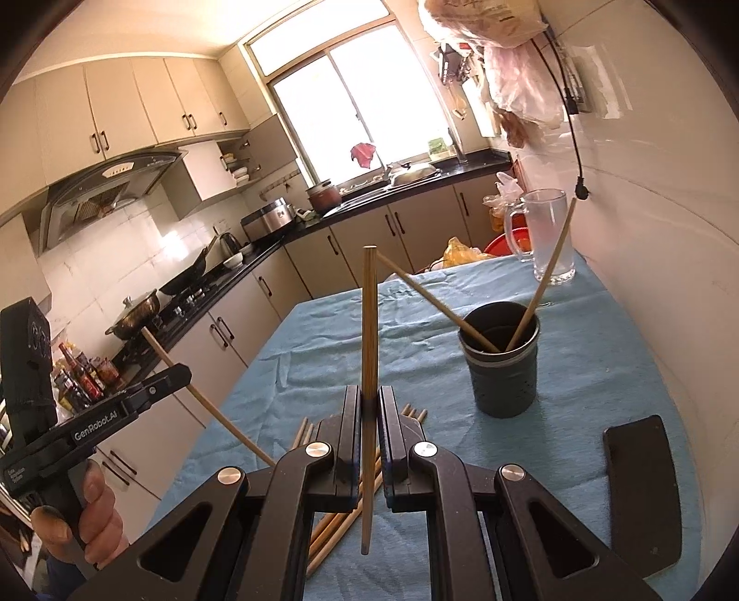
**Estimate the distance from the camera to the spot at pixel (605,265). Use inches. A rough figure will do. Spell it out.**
Nineteen inches

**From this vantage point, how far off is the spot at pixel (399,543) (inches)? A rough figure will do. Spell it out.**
Eight inches

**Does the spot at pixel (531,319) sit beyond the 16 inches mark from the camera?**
Nope

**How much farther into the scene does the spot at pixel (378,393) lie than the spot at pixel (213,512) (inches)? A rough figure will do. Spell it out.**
Three inches

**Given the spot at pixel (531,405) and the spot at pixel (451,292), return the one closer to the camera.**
The spot at pixel (531,405)

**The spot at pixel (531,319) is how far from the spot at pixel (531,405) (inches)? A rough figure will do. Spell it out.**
Four inches

